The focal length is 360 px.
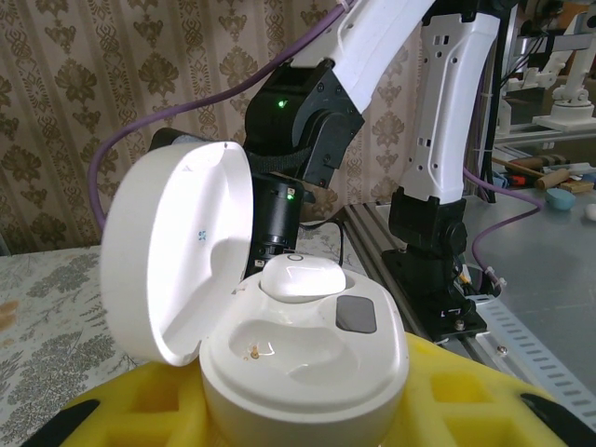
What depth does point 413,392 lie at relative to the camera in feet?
0.199

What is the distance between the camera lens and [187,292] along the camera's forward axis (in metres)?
0.076

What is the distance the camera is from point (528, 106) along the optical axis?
1251mm

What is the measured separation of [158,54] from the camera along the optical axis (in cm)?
62.2

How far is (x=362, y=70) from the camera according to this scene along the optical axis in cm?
28.1

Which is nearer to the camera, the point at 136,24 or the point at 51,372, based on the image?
the point at 51,372

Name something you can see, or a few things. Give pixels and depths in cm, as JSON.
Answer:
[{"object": "white round plastic charging case", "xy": [307, 372], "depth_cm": 6.2}]

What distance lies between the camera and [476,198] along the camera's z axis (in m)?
0.779

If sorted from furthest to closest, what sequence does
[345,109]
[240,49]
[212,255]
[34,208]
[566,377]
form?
[34,208] → [240,49] → [566,377] → [345,109] → [212,255]

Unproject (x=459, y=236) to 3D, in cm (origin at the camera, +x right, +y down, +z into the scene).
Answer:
(19.2, 1.4, 43.8)

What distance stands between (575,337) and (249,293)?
0.485 meters

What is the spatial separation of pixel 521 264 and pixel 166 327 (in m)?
0.613

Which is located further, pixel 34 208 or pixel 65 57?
pixel 34 208

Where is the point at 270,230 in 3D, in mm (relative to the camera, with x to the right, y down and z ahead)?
(-23, 5, 269)

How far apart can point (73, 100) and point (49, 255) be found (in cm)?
28.9

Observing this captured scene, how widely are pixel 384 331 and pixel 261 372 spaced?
0.026 m

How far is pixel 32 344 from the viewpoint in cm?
46.4

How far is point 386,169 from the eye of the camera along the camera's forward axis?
770mm
